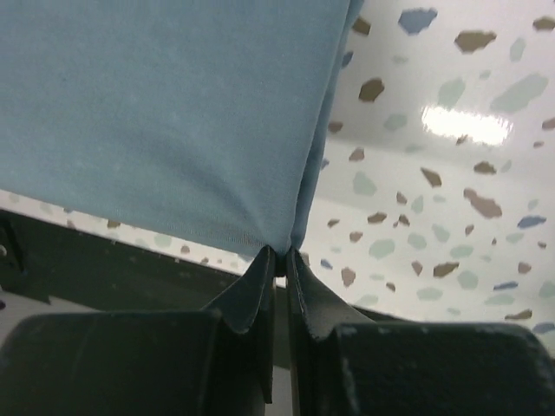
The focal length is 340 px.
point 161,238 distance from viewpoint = 31.1 cm
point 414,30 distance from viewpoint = 18.3 cm
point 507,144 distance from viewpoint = 20.2 cm
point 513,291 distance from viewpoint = 25.6 cm
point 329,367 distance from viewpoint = 3.8 cm
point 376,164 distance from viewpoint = 22.8 cm
